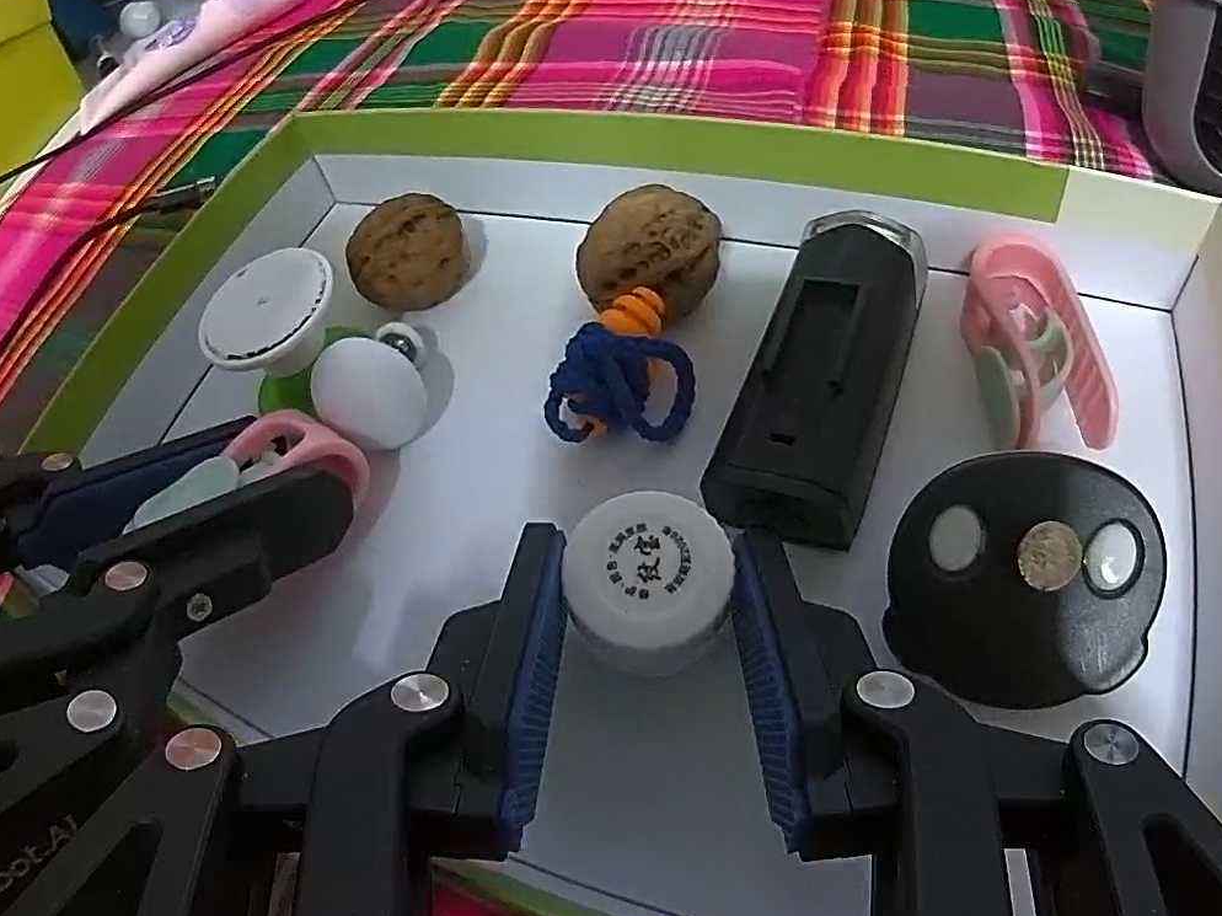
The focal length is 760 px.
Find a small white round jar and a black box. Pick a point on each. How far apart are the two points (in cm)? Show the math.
Small white round jar: pixel (648, 579), depth: about 10.8 cm
Black box: pixel (820, 382), depth: about 12.7 cm
Gap across the image: about 4.1 cm
Depth gap = 12.7 - 10.8 = 1.9 cm
Total distance = sqrt(gap across the image^2 + depth gap^2) = sqrt(4.1^2 + 1.9^2) = 4.5 cm
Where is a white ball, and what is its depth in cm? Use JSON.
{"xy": [368, 395], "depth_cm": 14.3}
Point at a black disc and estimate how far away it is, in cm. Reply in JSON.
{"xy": [1029, 579], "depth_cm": 9.7}
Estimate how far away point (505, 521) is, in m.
0.141
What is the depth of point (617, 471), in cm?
14.4
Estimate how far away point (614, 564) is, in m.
0.110
